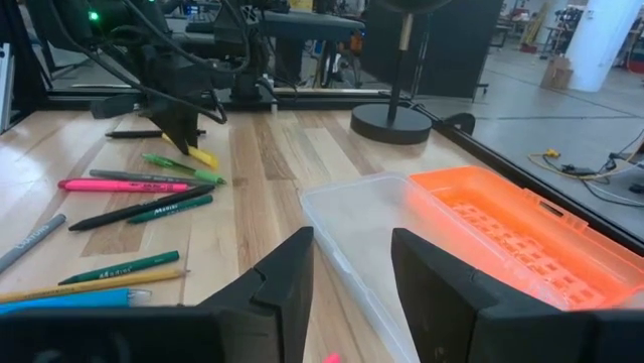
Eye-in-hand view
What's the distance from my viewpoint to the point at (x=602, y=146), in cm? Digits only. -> 318.1
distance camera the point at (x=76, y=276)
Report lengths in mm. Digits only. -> 257
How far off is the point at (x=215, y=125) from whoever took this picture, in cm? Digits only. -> 57.6
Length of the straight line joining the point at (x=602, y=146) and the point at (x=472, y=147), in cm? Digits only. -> 361.1
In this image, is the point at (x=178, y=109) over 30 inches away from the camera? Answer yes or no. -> No
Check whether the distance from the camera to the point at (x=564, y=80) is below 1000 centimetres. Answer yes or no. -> Yes
